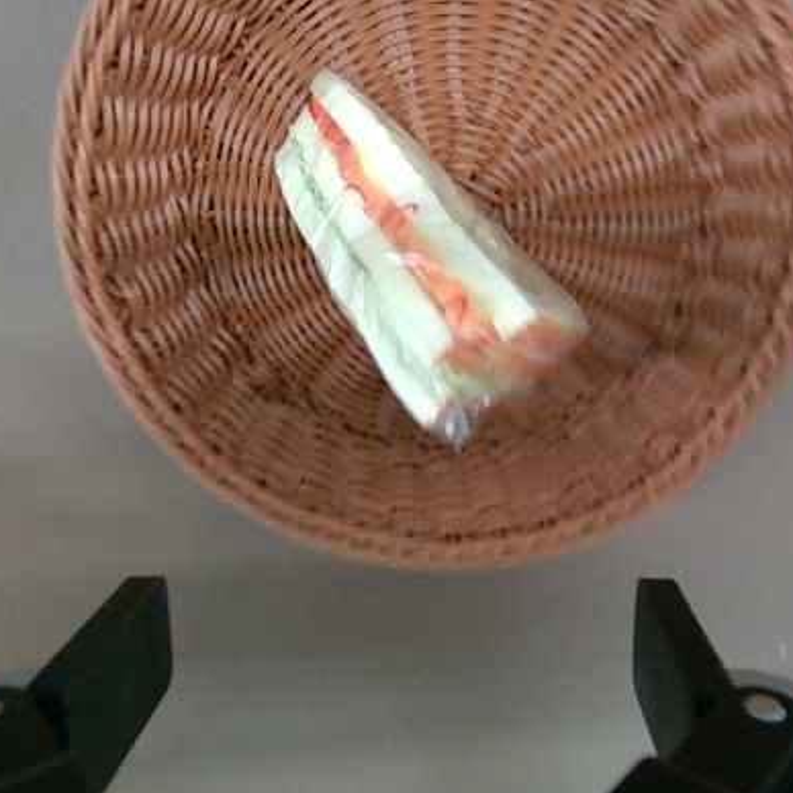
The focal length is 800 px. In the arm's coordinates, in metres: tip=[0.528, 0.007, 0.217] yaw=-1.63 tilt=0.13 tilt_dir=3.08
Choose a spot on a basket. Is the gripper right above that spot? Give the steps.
Basket: at (135, 101)
Going straight down, the gripper lands at: (425, 435)
Offset right in the image ≈ -0.111 m
Offset up in the image ≈ 0.098 m
Image right, in the arm's axes = (cos(yaw), sin(yaw)) = (cos(-1.63), sin(-1.63)) = (-0.059, -0.998)
Image up, in the arm's axes = (-sin(yaw), cos(yaw)) = (0.998, -0.059)
Move = offset right × image right + offset up × image up = -0.111 × (-0.059, -0.998) + 0.098 × (0.998, -0.059) = (0.104, 0.105) m
Goal = tip + move = (0.528, 0.007) + (0.104, 0.105) = (0.632, 0.112) m
Length of the move = √(0.104² + 0.105²) = 0.148 m
Lined up (within 0.02 m)? 0.148 ≥ 0.02, so no
